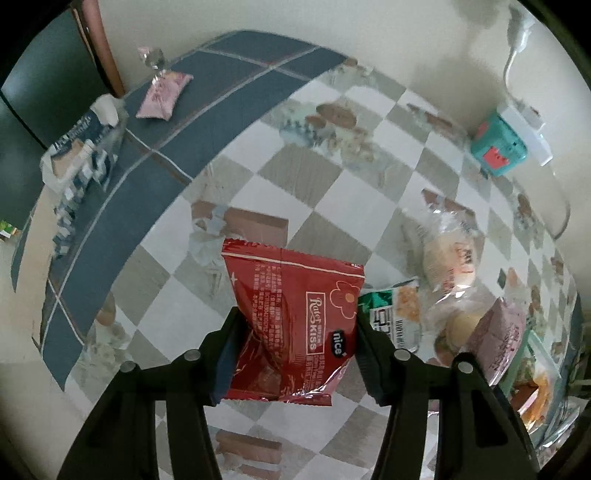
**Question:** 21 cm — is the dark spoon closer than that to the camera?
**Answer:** No dark spoon in view, so I can't say.

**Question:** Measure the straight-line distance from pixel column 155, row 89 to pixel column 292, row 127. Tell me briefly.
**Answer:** Around 19 cm.

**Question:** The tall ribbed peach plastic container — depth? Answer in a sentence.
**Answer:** No tall ribbed peach plastic container in view, so I can't say.

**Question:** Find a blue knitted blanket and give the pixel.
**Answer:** This photo doesn't show any blue knitted blanket.

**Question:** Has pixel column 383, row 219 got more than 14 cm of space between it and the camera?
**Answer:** Yes.

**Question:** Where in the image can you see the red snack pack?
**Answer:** column 296, row 317

